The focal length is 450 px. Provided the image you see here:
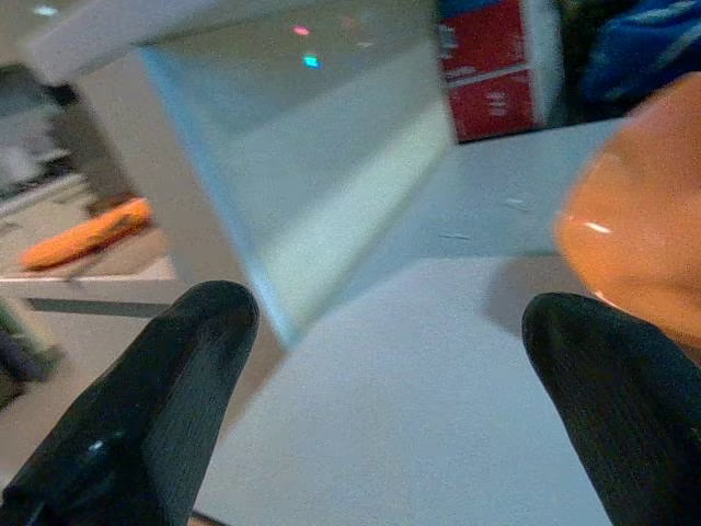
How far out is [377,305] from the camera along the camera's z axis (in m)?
0.444

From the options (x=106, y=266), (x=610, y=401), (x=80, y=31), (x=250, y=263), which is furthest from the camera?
(x=106, y=266)

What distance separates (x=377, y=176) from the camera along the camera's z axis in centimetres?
56.7

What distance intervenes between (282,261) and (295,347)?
3.35 inches

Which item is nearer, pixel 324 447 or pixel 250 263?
pixel 324 447

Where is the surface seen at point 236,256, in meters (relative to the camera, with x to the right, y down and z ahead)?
(-0.102, -0.005, 0.386)

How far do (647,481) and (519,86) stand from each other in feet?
2.596

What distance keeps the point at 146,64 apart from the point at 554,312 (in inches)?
12.79

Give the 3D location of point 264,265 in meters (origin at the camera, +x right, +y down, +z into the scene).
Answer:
(-0.081, 0.003, 0.401)

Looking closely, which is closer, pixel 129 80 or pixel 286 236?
pixel 129 80

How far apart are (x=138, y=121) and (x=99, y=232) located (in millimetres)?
501

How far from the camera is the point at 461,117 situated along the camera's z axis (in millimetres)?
806

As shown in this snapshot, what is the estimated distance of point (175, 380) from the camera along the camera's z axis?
65mm

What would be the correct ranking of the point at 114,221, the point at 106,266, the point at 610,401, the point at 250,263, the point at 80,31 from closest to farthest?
the point at 610,401, the point at 80,31, the point at 250,263, the point at 106,266, the point at 114,221

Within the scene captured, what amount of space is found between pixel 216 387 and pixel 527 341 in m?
0.068

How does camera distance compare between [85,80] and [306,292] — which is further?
[306,292]

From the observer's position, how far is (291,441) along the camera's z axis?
12.76 inches

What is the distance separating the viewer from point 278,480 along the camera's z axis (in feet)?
0.977

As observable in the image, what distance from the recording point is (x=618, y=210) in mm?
326

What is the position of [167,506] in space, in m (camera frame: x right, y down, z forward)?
(-0.027, 0.036, 0.065)

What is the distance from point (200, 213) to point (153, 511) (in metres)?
0.333

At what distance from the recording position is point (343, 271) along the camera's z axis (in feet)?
1.676

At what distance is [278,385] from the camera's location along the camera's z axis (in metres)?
0.385
